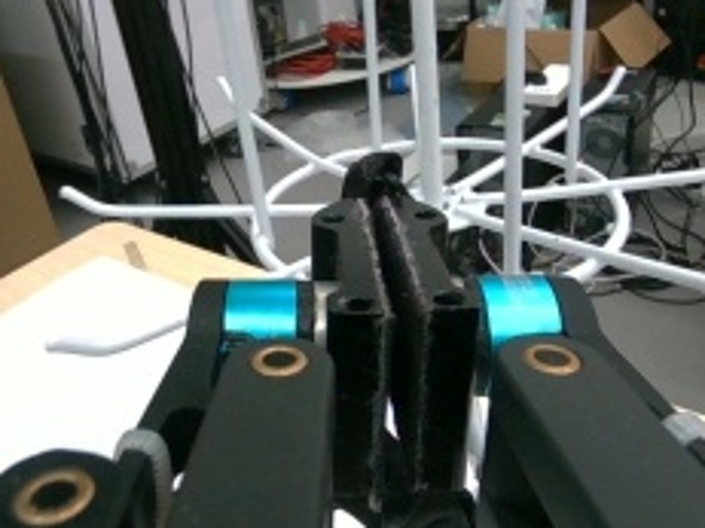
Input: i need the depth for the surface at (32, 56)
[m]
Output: 2.10 meters
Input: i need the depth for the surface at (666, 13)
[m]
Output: 2.44 meters
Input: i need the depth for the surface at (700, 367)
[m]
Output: 1.31 meters
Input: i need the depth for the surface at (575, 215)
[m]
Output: 1.63 meters
